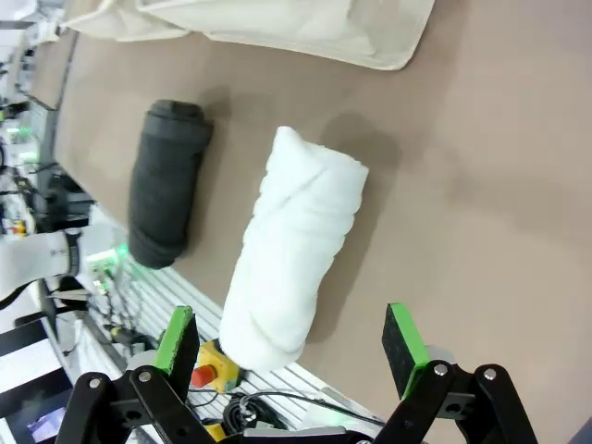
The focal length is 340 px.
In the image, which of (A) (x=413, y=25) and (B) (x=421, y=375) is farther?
(A) (x=413, y=25)

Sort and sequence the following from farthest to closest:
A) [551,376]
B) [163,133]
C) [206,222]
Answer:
[206,222]
[163,133]
[551,376]

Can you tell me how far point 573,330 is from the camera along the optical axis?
0.199 meters

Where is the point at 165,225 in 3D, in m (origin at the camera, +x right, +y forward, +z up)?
(-0.154, 0.372, 0.004)

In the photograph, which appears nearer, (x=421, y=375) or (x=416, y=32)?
(x=421, y=375)

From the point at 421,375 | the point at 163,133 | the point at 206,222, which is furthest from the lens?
the point at 206,222

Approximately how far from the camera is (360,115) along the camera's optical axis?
28.8cm

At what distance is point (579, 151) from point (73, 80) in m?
0.986

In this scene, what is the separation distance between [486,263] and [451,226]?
0.042m

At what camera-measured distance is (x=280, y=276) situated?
0.262 metres

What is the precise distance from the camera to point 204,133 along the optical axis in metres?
0.363

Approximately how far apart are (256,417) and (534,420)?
19.86 inches

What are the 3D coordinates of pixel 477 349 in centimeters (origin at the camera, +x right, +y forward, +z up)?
(15.7, 24.8, -10.4)

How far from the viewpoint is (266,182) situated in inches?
10.34

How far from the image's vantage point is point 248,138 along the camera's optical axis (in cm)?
36.0

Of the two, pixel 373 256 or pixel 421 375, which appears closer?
pixel 421 375

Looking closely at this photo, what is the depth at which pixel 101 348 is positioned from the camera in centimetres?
90.3

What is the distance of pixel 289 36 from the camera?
25.9cm

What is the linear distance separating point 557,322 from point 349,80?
28.3cm

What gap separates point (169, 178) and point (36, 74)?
2311mm

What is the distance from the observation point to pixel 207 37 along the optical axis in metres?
0.386

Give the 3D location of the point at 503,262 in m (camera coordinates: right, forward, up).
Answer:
(0.166, 0.232, -0.027)

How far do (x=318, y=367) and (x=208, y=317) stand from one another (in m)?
0.367
